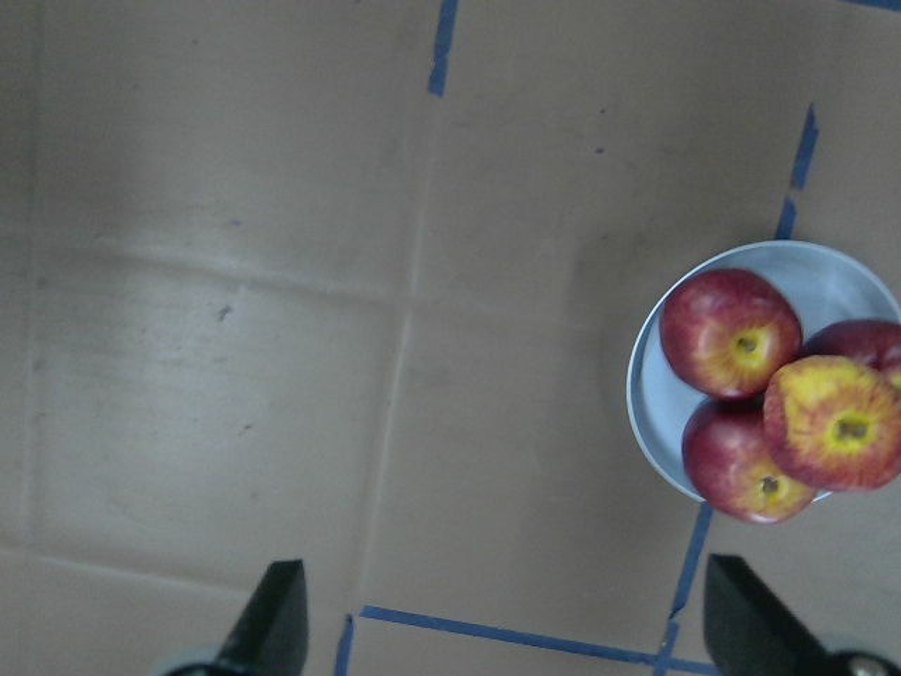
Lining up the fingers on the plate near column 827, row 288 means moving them 0.23 meters to the right and 0.06 meters up.
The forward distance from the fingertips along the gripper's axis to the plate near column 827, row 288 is 0.27 meters.
